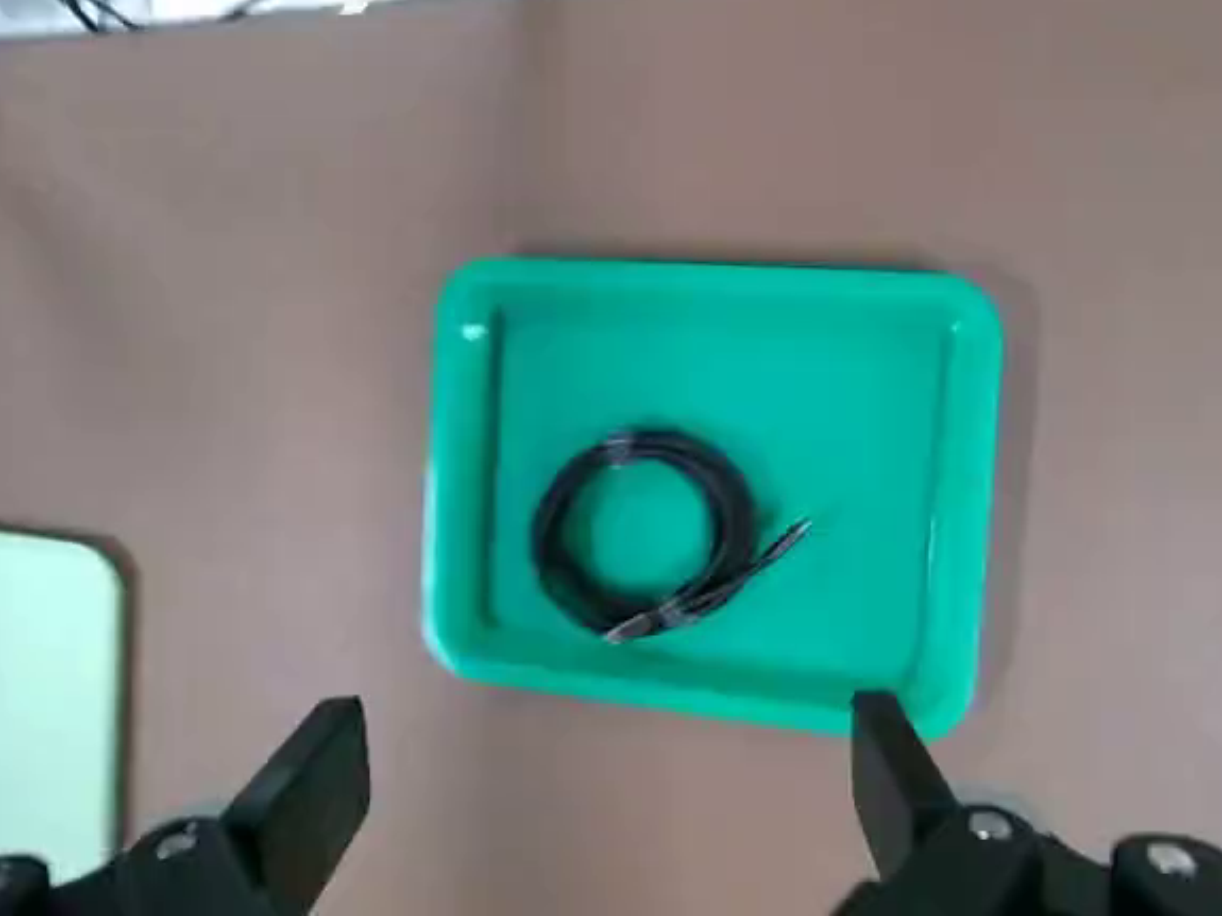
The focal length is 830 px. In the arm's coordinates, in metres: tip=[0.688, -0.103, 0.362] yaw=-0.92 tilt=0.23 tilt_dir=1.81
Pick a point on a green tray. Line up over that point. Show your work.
Green tray: at (844, 385)
Going straight down, the gripper lands at: (774, 485)
Offset right in the image ~ 0.042 m
Offset up in the image ~ 0.060 m
Image right, in the arm's axes = (cos(yaw), sin(yaw)) = (cos(-0.92), sin(-0.92)) = (0.606, -0.796)
Image up, in the arm's axes = (-sin(yaw), cos(yaw)) = (0.796, 0.606)
Move = offset right * image right + offset up * image up = 0.042 * (0.606, -0.796) + 0.060 * (0.796, 0.606) = (0.073, 0.003) m
Target = tip + move = (0.688, -0.103) + (0.073, 0.003) = (0.761, -0.100) m
Distance to move = sqrt(0.073**2 + 0.003**2) = 0.073 m
Lined up already (within 0.02 m)? 0.073 >= 0.02, so no
